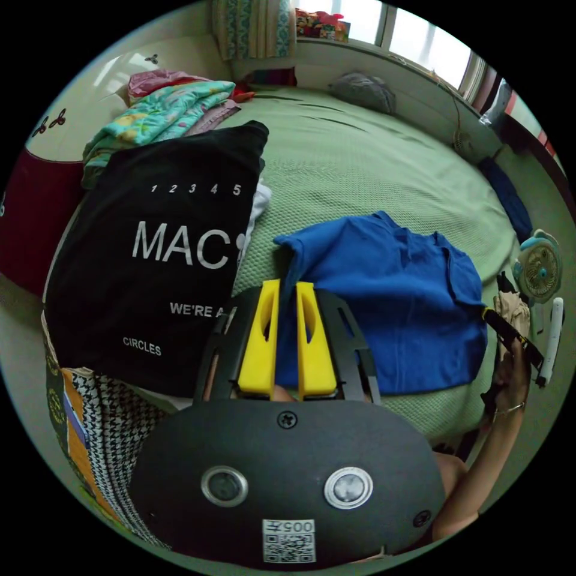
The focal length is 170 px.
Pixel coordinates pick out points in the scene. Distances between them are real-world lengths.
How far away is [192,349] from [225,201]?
18.2 cm

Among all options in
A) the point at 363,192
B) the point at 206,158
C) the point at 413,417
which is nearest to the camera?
the point at 206,158

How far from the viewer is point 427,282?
0.246 meters

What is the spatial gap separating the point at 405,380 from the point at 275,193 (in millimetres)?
418

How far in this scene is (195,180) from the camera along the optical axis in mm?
159

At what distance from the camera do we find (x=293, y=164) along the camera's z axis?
0.330 m

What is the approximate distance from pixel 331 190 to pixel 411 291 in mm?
248

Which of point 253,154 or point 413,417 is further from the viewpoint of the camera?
point 413,417

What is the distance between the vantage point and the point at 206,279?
0.177m

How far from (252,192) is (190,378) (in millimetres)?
254

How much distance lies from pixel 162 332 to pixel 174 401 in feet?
0.421

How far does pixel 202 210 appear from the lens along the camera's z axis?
0.164m

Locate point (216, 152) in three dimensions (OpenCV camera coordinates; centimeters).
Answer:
(-9.2, -17.4, 15.3)

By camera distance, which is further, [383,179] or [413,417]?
[383,179]

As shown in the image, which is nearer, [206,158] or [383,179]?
[206,158]

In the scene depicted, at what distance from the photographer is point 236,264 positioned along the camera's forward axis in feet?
0.645

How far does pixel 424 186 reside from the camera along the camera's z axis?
35.3 centimetres

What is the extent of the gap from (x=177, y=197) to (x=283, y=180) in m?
0.233

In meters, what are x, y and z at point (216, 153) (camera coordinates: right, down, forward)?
(-0.092, -0.172, 0.154)

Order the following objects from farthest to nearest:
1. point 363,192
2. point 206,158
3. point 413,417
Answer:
point 363,192 > point 413,417 > point 206,158

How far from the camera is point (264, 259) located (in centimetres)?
26.3

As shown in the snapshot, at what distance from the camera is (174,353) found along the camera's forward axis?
0.175m

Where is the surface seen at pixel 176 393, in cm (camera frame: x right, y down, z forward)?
(-16.0, 14.0, 17.9)
